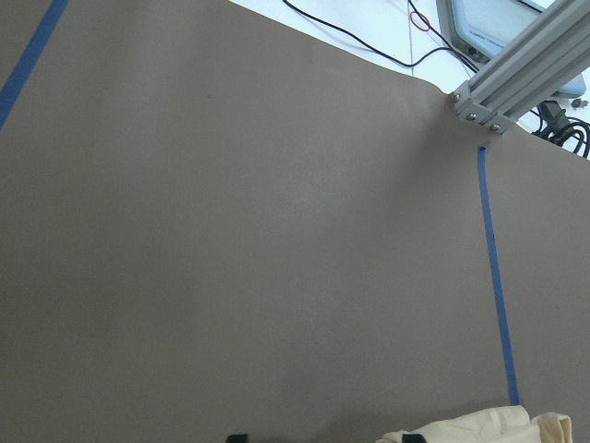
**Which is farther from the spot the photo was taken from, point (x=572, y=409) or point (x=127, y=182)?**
point (x=572, y=409)

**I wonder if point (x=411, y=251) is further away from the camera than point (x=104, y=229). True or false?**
True.

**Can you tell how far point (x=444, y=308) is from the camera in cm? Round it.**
Its depth is about 34 cm.

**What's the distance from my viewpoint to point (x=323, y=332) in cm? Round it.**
Roughly 29 cm from the viewpoint.

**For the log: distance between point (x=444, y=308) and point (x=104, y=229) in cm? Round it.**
26 cm or so.

